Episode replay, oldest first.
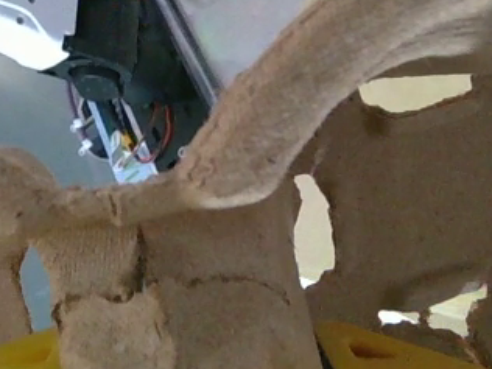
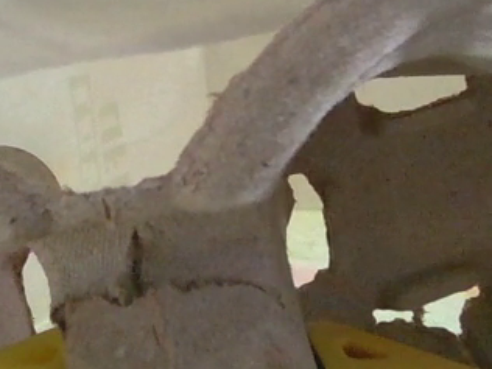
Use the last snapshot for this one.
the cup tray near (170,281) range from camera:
2.7 inches
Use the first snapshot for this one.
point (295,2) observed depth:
20.8 inches
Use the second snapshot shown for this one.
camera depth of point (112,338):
2.6 inches
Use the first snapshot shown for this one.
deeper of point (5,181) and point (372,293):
point (372,293)
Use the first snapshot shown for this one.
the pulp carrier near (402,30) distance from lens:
2.4 inches
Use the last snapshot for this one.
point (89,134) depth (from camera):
12.0 inches
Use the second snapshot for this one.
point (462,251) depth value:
4.5 inches
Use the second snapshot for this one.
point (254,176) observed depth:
2.5 inches
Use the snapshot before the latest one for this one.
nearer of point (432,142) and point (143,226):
point (143,226)
